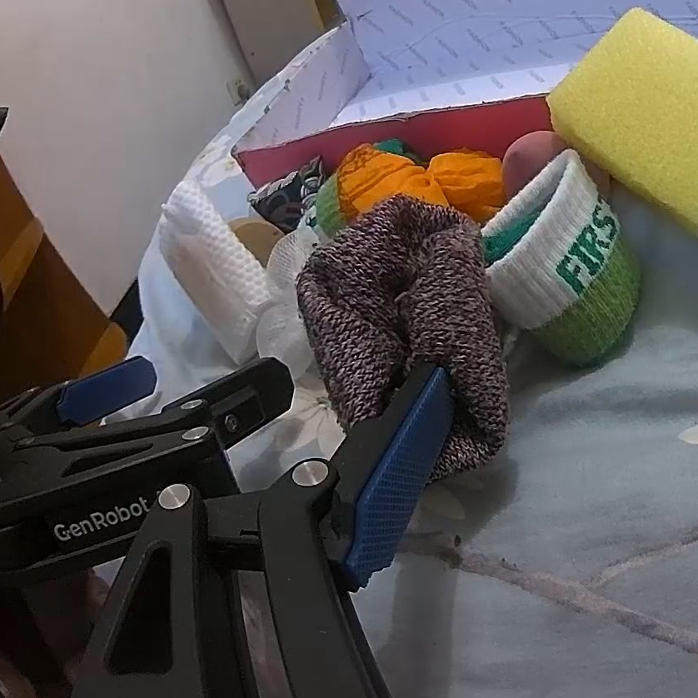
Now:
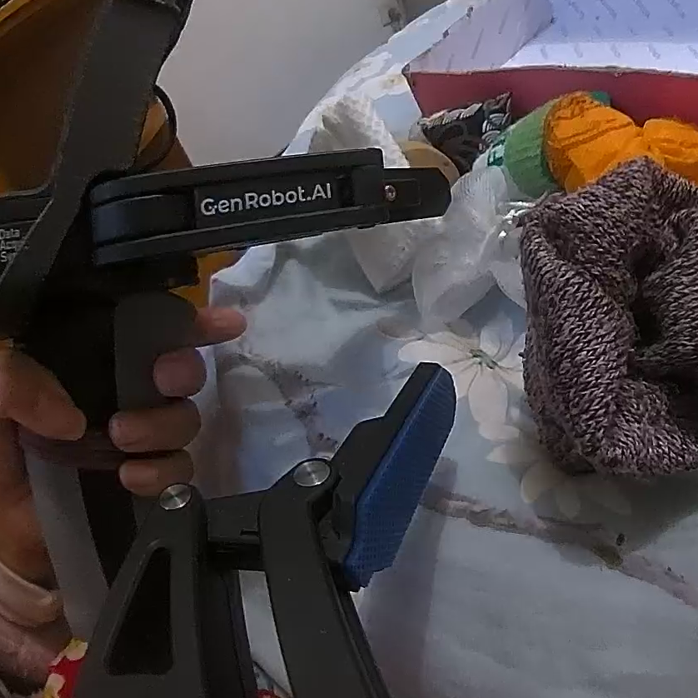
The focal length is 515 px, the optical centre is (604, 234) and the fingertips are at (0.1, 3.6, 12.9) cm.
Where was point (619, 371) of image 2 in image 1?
[376, 381]
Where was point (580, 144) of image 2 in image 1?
[363, 192]
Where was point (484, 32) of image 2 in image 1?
[304, 101]
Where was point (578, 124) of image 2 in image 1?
[361, 175]
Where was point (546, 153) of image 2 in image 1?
[341, 207]
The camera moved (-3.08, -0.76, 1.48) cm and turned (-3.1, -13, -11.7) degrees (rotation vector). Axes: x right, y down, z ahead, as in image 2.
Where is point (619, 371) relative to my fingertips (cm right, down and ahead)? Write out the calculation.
Same point in image 1: (376, 381)
Lens distortion: too large to triangulate
Depth ≈ 10.0 cm
Right of the camera = (x − centre x) × depth / focal length = (619 − 604) × 10.0 / 515 = 0.3 cm
Down from the camera = (y − centre y) × depth / focal length = (371 − 234) × 10.0 / 515 = 2.7 cm
Offset = (right, down, depth) − fingertips = (0.3, 2.7, 10.0) − (0.1, 3.6, 12.9) = (0.2, -0.9, -2.9) cm
Is that point where the fingertips would close? maybe
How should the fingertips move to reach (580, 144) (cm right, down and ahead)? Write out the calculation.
Same point in image 1: (363, 192)
Lens distortion: too large to triangulate
Depth ≈ 15.5 cm
Right of the camera = (x − centre x) × depth / focal length = (580 − 604) × 15.5 / 515 = -0.7 cm
Down from the camera = (y − centre y) × depth / focal length = (144 − 234) × 15.5 / 515 = -2.7 cm
Offset = (right, down, depth) − fingertips = (-0.7, -2.7, 15.5) − (0.1, 3.6, 12.9) = (-0.8, -6.3, 2.6) cm
Is that point where the fingertips would close? no
